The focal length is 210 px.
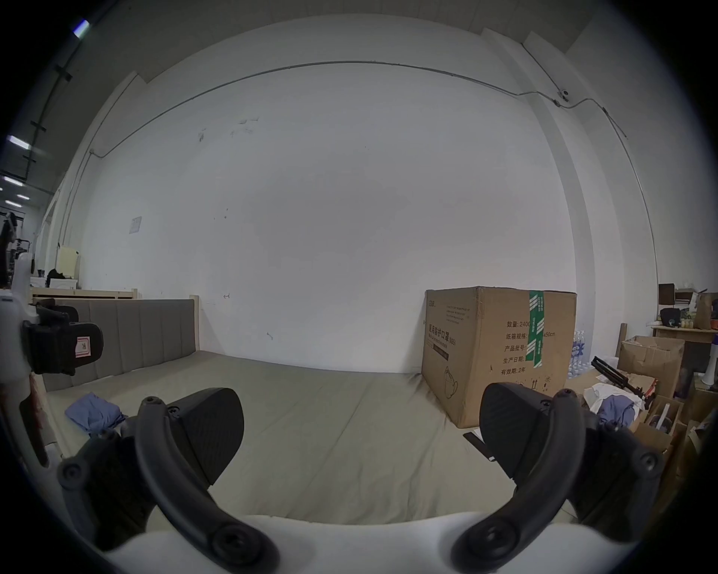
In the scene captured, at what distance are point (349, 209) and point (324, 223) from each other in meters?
0.178

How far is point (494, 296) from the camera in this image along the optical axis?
0.595 m

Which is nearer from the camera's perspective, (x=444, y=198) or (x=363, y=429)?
(x=363, y=429)

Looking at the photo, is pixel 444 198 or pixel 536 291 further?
pixel 444 198

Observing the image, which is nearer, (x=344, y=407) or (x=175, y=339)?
(x=344, y=407)

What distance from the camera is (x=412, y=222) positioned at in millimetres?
1239

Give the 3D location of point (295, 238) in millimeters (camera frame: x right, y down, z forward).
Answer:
(-386, -296, 1244)

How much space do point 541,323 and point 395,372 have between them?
2.757 feet

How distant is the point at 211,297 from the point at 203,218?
0.597 meters

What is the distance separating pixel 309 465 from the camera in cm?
40.6

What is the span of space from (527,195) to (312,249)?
1.706 m

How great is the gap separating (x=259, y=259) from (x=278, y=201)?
399 mm

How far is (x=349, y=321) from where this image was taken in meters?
1.221

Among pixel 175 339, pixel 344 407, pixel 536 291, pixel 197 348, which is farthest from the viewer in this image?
pixel 197 348

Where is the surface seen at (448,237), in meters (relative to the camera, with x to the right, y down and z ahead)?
(0.561, -0.312, 1.232)

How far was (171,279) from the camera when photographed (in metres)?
1.235

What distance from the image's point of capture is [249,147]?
1.278m

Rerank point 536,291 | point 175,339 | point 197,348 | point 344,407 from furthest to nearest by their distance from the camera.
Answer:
point 197,348, point 175,339, point 344,407, point 536,291

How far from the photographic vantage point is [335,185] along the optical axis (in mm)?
1256

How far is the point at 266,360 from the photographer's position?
1214 mm

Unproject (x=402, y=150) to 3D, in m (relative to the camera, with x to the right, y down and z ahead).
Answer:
(0.301, -0.950, 1.262)

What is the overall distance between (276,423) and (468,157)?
1913 millimetres

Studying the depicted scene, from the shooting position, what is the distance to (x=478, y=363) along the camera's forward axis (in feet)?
1.934
